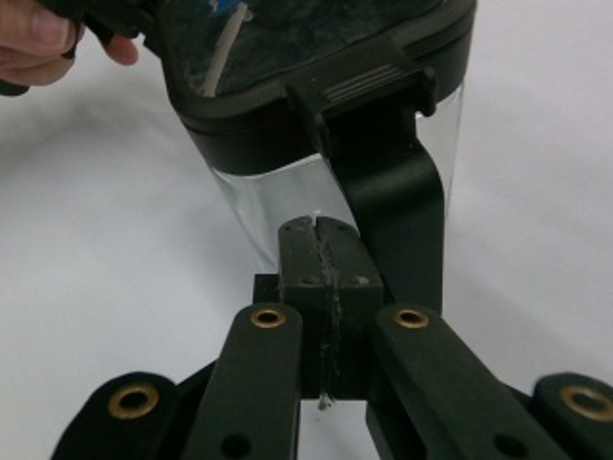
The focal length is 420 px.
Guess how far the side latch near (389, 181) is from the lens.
7.9 centimetres
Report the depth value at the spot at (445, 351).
6.4 centimetres
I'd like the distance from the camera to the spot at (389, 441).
6.6 centimetres
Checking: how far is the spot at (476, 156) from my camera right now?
17.5 centimetres
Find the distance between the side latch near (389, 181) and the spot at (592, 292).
9.8 centimetres
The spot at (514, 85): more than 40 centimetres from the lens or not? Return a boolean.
false
